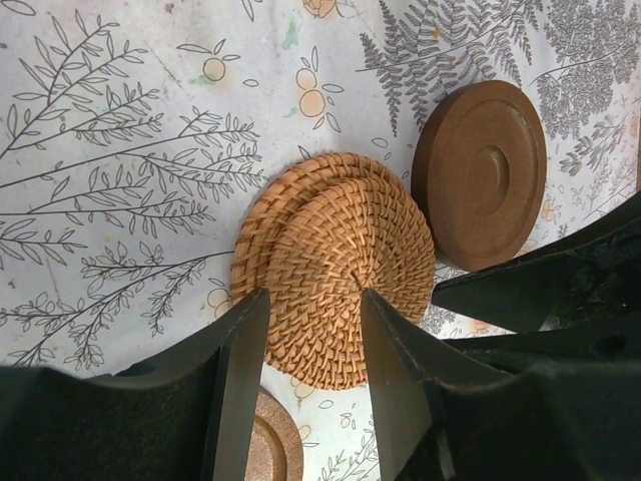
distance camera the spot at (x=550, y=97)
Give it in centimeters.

26.1 centimeters

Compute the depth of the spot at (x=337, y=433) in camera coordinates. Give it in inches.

8.1 inches

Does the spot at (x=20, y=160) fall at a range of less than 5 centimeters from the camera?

no

